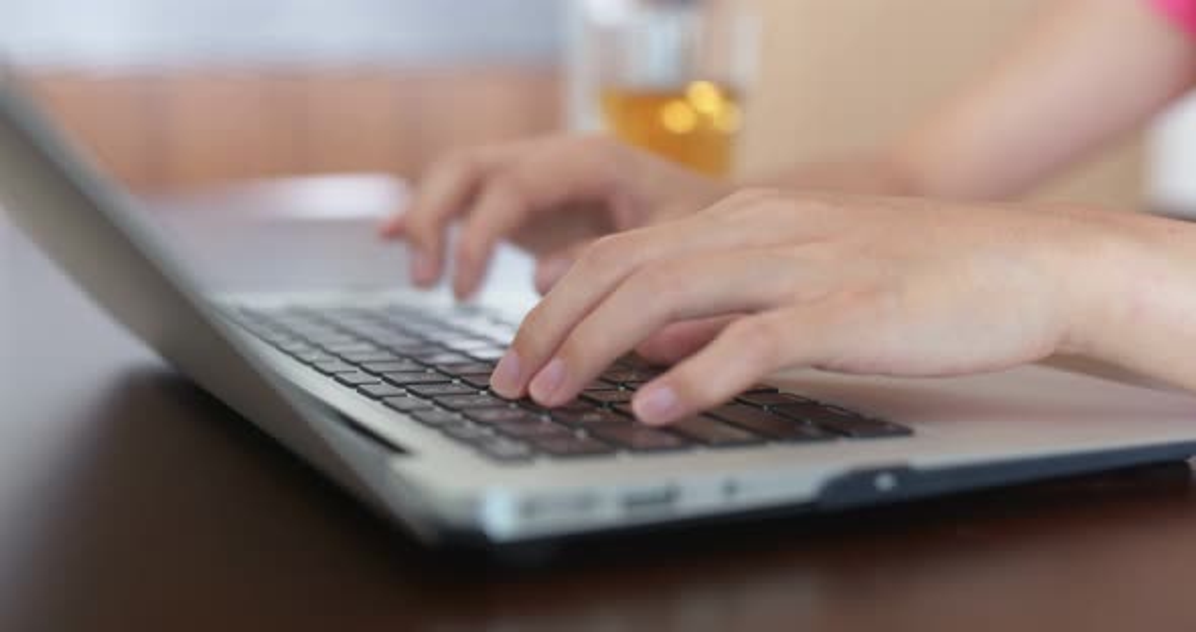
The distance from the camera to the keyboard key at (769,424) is 0.640 metres.
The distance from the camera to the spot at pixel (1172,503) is 0.634 metres.
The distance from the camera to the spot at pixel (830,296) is 0.670 metres.
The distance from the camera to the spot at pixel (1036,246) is 0.703 metres.
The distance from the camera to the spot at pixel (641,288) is 0.667 metres.
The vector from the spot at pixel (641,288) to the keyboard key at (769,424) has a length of 0.056 metres.
